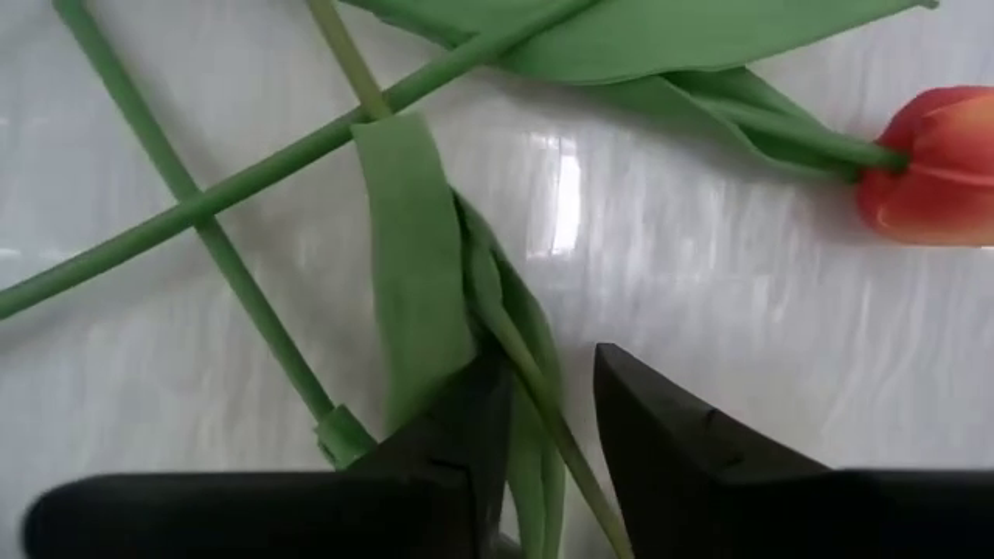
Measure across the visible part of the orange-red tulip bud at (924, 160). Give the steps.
True size: about 3.2 cm
Endpoints: (924, 92), (924, 244)
Size in the image = 244 - 92 = 152 px
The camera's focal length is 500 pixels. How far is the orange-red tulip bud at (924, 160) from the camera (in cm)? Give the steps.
Depth = focal length * true size / size in the image = 500 * 3.2 / 152 = 10.5 cm
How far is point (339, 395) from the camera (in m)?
0.111
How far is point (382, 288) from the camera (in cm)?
9.4
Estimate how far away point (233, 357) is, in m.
0.112
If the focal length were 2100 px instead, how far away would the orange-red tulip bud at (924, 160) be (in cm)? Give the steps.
Depth = focal length * true size / size in the image = 2100 * 3.2 / 152 = 44.2 cm
